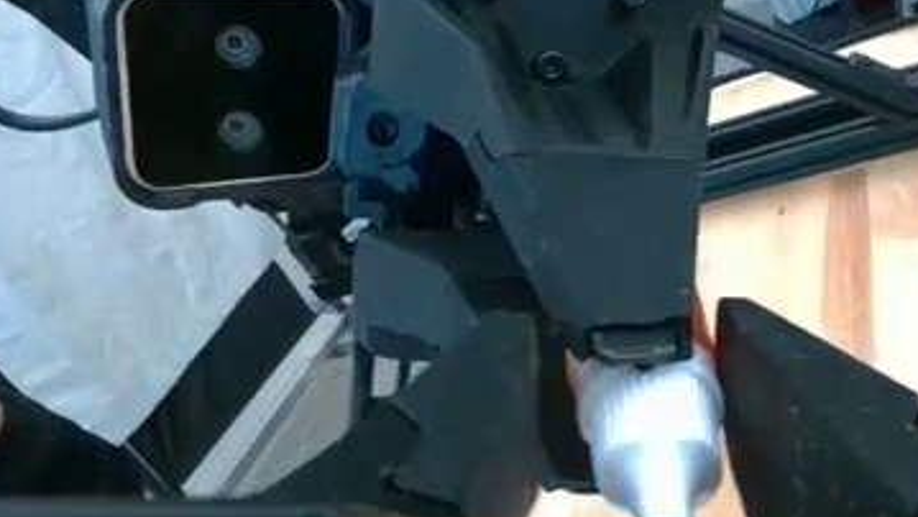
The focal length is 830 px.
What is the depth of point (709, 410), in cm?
9.6
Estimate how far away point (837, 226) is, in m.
0.471
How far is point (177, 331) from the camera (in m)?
2.131
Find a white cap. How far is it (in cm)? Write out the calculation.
Position in the image: (645, 441)
Opposite edges: (591, 462), (721, 447)
Size in pixels = sqrt((721 - 591)^2 + (462 - 447)^2) = 131 px
Actual size: about 1.5 cm
Depth = focal length * actual size / size in pixels = 830 * 1.5 / 131 = 9.5 cm
